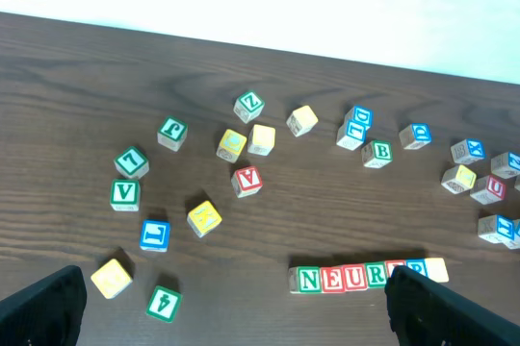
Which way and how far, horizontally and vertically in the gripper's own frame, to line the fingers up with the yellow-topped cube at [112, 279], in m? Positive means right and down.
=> [-0.128, 0.174]
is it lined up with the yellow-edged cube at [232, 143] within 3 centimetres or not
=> no
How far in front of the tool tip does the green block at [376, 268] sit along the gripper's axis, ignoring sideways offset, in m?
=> 0.228
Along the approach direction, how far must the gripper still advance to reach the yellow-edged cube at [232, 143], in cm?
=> 32.0
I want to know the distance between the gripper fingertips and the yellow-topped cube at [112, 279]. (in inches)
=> 10.9
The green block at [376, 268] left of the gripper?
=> no
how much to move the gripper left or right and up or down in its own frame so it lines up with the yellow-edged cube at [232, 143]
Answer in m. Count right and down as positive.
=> [-0.001, 0.076]
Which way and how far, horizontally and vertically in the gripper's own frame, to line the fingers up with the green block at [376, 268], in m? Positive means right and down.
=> [0.180, 0.208]
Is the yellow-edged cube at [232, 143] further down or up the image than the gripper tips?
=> up
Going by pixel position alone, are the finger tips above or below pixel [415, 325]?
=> above
